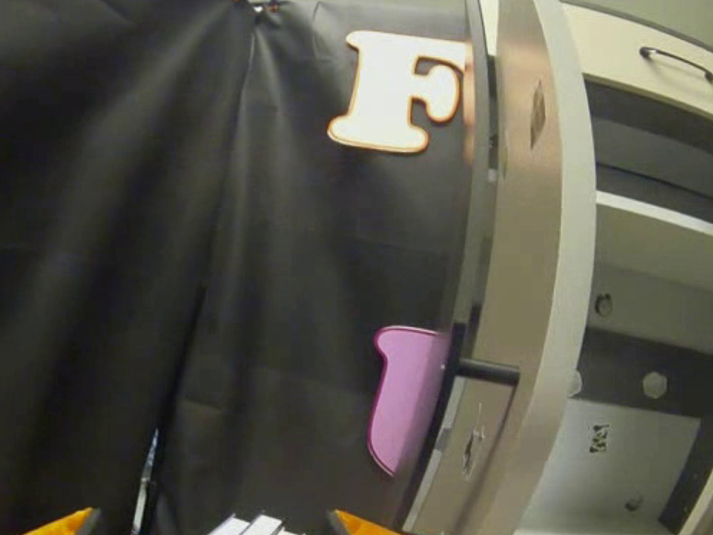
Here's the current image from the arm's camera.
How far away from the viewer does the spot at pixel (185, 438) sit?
Around 659 millimeters.
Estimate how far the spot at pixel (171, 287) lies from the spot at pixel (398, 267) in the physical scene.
Around 353 millimeters.
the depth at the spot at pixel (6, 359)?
Around 352 millimeters.
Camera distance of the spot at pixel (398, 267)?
Around 725 millimeters.
